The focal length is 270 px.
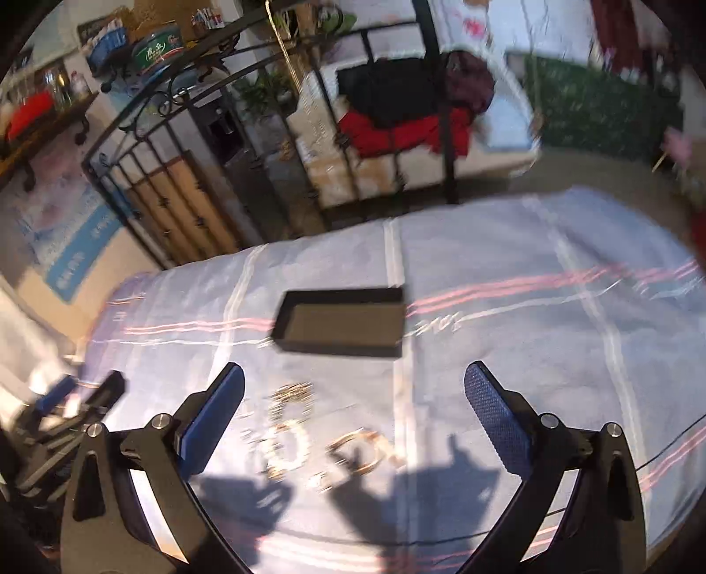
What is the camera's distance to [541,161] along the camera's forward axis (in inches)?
54.19

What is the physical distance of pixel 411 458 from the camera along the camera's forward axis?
25.9cm

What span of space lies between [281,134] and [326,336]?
1.951 meters

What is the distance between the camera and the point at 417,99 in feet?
3.220

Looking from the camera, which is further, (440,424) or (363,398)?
(363,398)

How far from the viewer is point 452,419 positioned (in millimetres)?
274

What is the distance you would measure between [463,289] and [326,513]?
1.174ft

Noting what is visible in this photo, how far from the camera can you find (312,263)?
513 mm

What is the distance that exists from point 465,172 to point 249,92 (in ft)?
5.374

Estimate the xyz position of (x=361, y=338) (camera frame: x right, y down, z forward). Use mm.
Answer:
(13, 78, 393)

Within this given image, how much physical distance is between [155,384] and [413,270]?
55.1cm

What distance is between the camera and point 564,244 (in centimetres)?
36.8

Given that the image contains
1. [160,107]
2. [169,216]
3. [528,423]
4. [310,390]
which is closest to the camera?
[528,423]

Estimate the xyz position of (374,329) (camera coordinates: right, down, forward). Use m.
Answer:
(0.032, 0.065, 0.396)

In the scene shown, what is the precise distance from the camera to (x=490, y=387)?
0.281 feet

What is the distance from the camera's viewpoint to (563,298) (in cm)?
31.6
